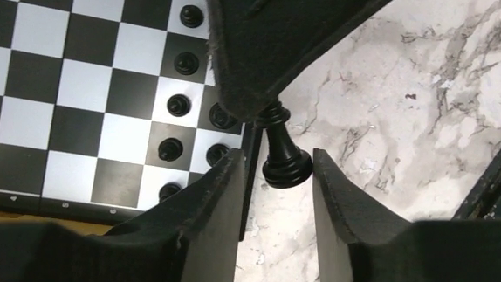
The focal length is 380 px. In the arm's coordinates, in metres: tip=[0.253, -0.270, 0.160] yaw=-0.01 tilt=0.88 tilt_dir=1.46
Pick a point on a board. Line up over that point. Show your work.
Board: at (67, 44)
Where the gripper would land: (277, 157)
Gap right in the image ≈ -0.133 m
Gap up in the image ≈ 0.064 m
Image right, in the arm's axes = (cos(yaw), sin(yaw)) = (cos(-0.01), sin(-0.01)) = (1.000, -0.010)
Image up, in the arm's axes = (-sin(yaw), cos(yaw)) = (0.010, 1.000)
Move = gap right * image right + gap up * image up = -0.133 * (1.000, -0.010) + 0.064 * (0.010, 1.000) = (-0.132, 0.065) m
New position = tip + move = (0.253, -0.270) + (-0.132, 0.065) = (0.121, -0.205) m
Length of the move = sqrt((-0.132)^2 + 0.065^2) = 0.147 m
Lined up to begin with (within 0.02 m)? 0.147 >= 0.02, so no
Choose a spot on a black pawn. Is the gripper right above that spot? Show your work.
Black pawn: at (190, 13)
Where the gripper would land: (277, 157)
Gap right in the image ≈ -0.051 m
Gap up in the image ≈ 0.085 m
Image right, in the arm's axes = (cos(yaw), sin(yaw)) = (cos(-0.01), sin(-0.01)) = (1.000, -0.010)
Image up, in the arm's axes = (-sin(yaw), cos(yaw)) = (0.010, 1.000)
Move = gap right * image right + gap up * image up = -0.051 * (1.000, -0.010) + 0.085 * (0.010, 1.000) = (-0.050, 0.086) m
New position = tip + move = (0.253, -0.270) + (-0.050, 0.086) = (0.203, -0.184) m
Length of the move = sqrt((-0.050)^2 + 0.086^2) = 0.099 m
Lined up (within 0.02 m)? 0.099 >= 0.02, so no
